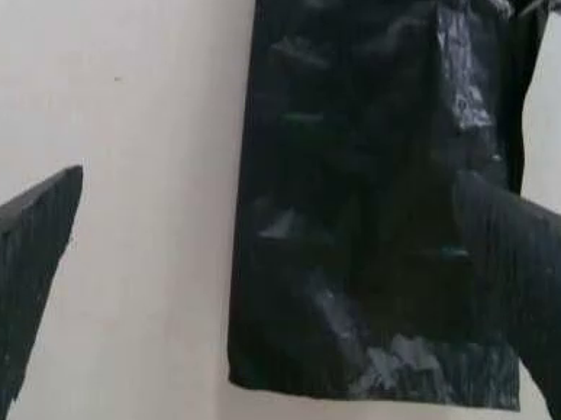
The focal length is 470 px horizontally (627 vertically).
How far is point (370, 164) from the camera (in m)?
0.484
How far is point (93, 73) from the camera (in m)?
0.503
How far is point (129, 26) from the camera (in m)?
0.497
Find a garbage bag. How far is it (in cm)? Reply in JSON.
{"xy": [390, 76], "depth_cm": 47.2}
